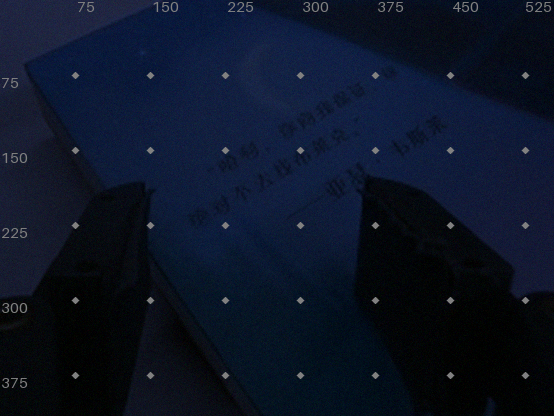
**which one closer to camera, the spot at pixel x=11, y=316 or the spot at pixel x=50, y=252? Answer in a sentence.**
Comparing the spot at pixel x=11, y=316 and the spot at pixel x=50, y=252, the smaller distance from the camera belongs to the spot at pixel x=11, y=316.

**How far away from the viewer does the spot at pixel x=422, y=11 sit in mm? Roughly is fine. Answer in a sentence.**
The camera sees the spot at pixel x=422, y=11 at a depth of 150 millimeters.

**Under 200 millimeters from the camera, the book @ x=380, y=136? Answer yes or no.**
yes

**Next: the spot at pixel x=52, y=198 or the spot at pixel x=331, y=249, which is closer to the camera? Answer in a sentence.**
Out of the spot at pixel x=52, y=198 and the spot at pixel x=331, y=249, closest to the camera is the spot at pixel x=331, y=249.

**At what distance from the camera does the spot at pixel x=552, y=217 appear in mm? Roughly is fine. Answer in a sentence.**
The distance from the camera to the spot at pixel x=552, y=217 comes out to 117 millimeters.

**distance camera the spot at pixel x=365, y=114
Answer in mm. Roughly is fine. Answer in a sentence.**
The spot at pixel x=365, y=114 sits 123 millimeters from the camera.

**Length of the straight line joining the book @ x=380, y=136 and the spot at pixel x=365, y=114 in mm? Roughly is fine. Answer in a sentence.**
distance from the book @ x=380, y=136 to the spot at pixel x=365, y=114 is roughly 7 millimeters

